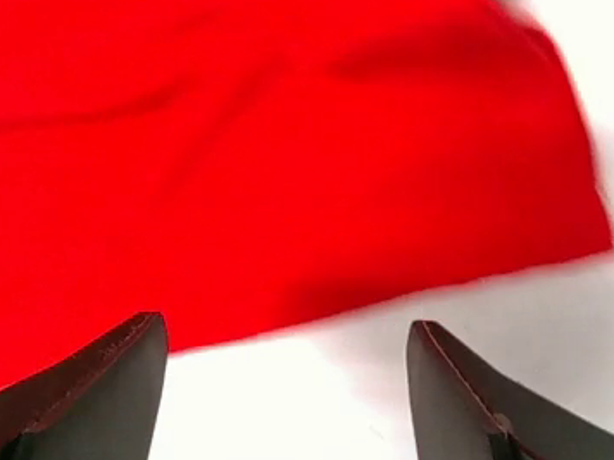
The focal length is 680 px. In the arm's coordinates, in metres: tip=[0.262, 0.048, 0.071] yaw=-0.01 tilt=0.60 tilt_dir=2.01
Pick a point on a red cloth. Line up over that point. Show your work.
Red cloth: at (88, 81)
Going straight down, the gripper lands at: (346, 253)
Gap right in the image ≈ -0.078 m
Gap up in the image ≈ 0.046 m
Image right, in the arm's axes = (cos(yaw), sin(yaw)) = (cos(-0.01), sin(-0.01)) = (1.000, -0.010)
Image up, in the arm's axes = (-sin(yaw), cos(yaw)) = (0.010, 1.000)
Move = gap right × image right + gap up × image up = -0.078 × (1.000, -0.010) + 0.046 × (0.010, 1.000) = (-0.078, 0.047) m
Goal = tip + move = (0.262, 0.048) + (-0.078, 0.047) = (0.184, 0.095) m
Distance to move = √((-0.078)² + 0.047²) = 0.091 m
Lined up to begin with (within 0.02 m)? 0.091 ≥ 0.02, so no
